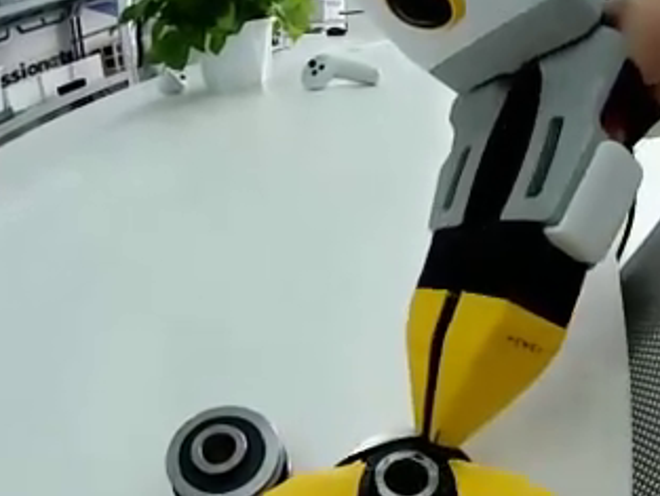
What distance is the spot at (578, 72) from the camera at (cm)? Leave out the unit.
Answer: 10.5
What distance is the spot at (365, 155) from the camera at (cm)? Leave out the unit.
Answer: 40.7
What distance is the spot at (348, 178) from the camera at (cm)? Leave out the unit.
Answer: 36.2
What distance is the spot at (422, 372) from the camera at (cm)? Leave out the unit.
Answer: 13.0
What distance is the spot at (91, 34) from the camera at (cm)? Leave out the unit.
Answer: 235.4
